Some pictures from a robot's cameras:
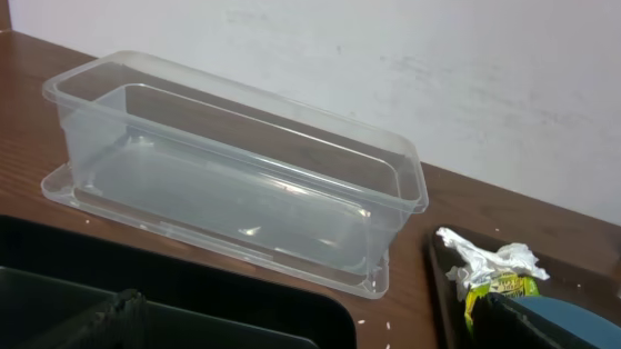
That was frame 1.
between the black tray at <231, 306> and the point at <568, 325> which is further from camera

the point at <568, 325>

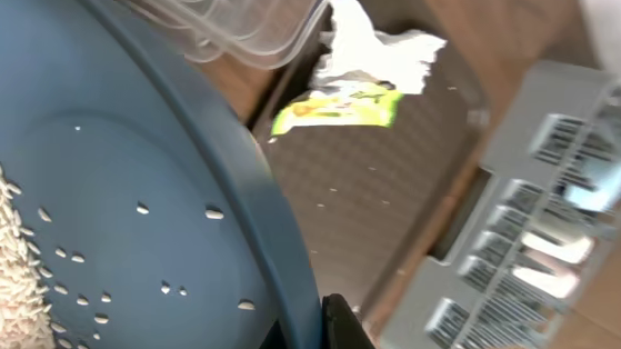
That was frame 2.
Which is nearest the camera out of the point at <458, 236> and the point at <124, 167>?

the point at <124, 167>

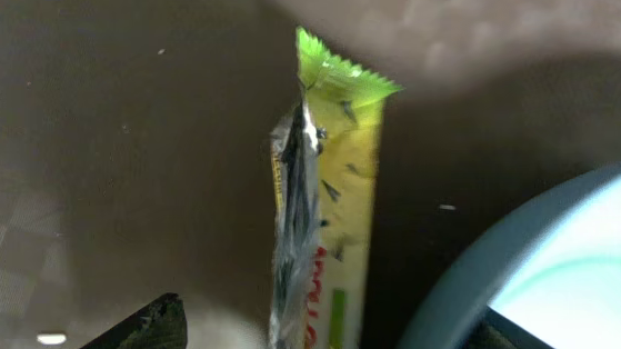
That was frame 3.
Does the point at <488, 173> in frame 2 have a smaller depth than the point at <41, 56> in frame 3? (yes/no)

no

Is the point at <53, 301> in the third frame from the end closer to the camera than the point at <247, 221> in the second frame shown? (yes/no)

no

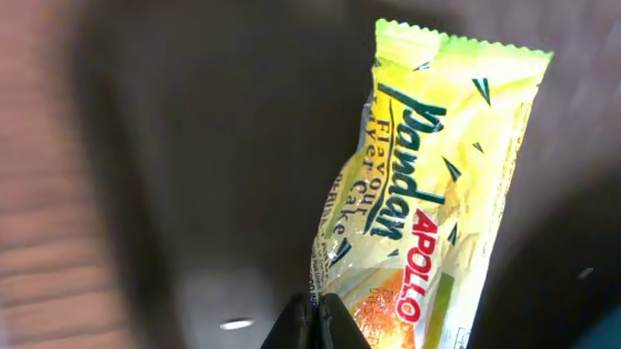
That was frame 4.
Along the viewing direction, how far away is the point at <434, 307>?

roughly 4.1in

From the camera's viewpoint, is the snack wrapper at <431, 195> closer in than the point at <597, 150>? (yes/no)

yes

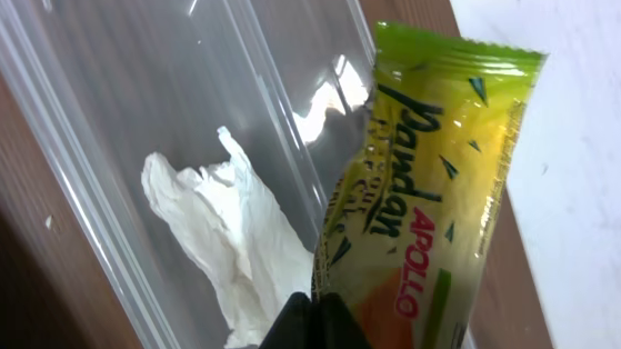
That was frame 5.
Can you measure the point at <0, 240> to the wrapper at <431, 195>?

roughly 8.3in

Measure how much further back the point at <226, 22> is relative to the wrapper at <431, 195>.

roughly 5.2in

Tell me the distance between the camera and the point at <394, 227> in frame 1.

roughly 11.8in

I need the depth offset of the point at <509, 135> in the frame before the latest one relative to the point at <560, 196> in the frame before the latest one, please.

roughly -1.2in

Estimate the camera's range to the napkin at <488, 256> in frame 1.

roughly 14.0in

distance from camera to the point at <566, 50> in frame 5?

roughly 11.4in

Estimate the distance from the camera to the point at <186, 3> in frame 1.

roughly 21.5in

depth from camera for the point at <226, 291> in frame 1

roughly 10.0in

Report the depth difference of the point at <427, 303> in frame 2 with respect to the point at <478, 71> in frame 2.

roughly 3.1in

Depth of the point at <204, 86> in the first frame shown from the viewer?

roughly 15.3in

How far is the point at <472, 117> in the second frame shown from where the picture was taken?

roughly 18.2in

